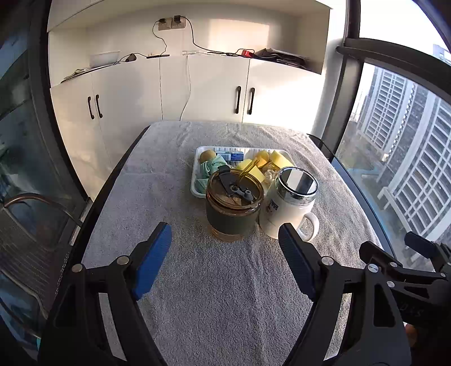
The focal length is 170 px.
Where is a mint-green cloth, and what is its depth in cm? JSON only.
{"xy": [209, 167], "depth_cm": 36.6}
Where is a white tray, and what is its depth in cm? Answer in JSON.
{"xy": [249, 151], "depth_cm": 50.0}
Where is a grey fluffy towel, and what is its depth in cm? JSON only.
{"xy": [220, 303], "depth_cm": 21.7}
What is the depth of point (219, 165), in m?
0.372
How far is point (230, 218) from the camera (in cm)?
24.2
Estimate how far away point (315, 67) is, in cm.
65.3
